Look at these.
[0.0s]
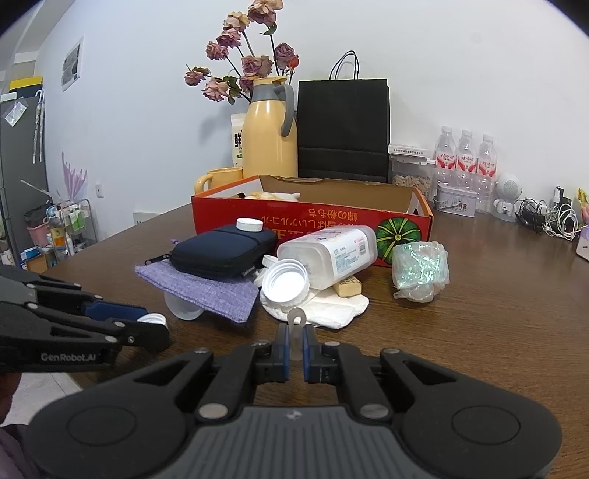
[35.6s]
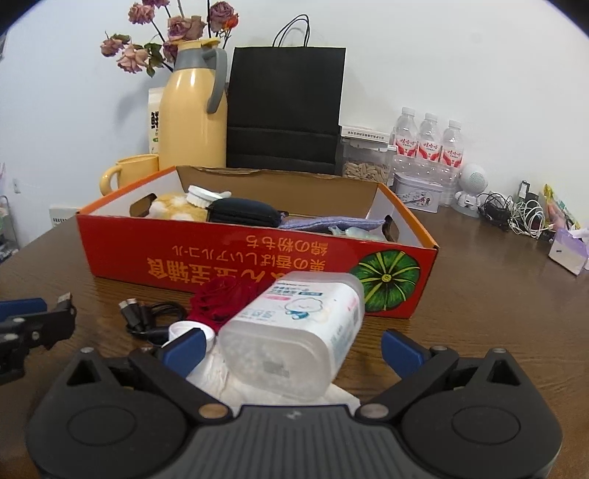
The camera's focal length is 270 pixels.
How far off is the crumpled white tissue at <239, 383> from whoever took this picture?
145mm, roughly.
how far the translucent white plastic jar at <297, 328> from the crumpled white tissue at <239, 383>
Close to 54mm.
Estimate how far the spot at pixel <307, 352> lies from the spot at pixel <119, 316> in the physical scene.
About 170mm, straight-line.
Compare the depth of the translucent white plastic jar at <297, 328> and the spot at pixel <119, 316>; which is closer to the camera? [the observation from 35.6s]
The translucent white plastic jar at <297, 328>, it seems.
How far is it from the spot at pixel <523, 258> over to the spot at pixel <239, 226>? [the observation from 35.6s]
roughly 523mm
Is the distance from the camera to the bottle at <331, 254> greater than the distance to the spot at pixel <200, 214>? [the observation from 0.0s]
No.
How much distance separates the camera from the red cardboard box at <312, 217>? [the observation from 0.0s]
It's about 325mm away.
